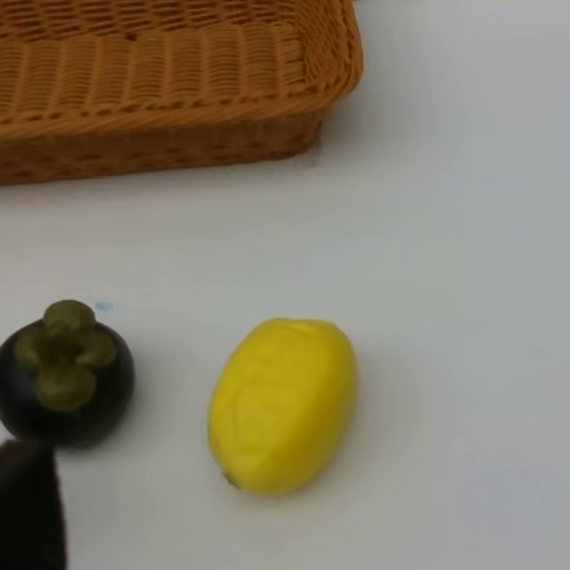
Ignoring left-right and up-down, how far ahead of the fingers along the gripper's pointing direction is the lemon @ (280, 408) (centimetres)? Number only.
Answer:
22.4
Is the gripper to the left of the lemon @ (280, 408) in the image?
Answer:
No
